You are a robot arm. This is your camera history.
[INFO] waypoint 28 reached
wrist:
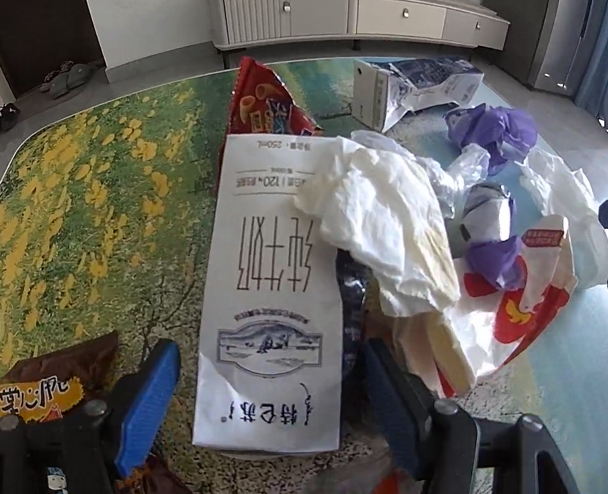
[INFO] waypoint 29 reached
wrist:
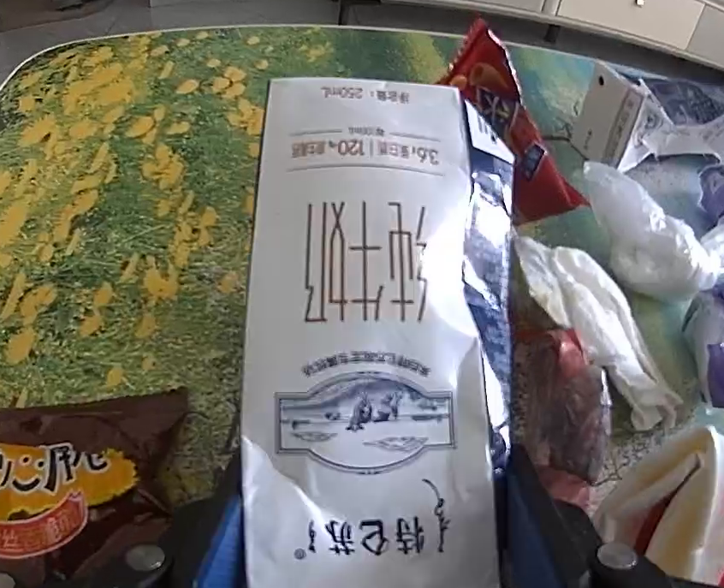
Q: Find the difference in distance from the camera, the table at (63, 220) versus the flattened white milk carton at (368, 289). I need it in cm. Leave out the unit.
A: 9.0
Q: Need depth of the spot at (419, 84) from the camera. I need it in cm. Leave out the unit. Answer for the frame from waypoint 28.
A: 22.7
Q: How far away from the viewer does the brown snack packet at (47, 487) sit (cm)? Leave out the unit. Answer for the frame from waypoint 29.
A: 10.4
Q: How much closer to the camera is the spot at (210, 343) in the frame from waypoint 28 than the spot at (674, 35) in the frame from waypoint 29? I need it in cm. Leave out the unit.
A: 132.3
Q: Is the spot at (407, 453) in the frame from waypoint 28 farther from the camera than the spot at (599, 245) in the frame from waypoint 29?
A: No
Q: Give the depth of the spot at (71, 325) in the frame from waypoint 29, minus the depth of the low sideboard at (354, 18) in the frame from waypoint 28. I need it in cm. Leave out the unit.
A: -108.8
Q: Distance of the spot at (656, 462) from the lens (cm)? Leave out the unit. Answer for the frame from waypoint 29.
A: 12.6
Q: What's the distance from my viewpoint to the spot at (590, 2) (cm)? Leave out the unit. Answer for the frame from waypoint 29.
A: 135.0
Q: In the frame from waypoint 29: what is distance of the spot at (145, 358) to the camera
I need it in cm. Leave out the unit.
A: 16.3
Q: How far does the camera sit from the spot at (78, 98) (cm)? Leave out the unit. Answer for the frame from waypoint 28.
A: 128.6
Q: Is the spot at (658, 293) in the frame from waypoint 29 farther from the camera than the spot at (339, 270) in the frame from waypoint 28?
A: Yes
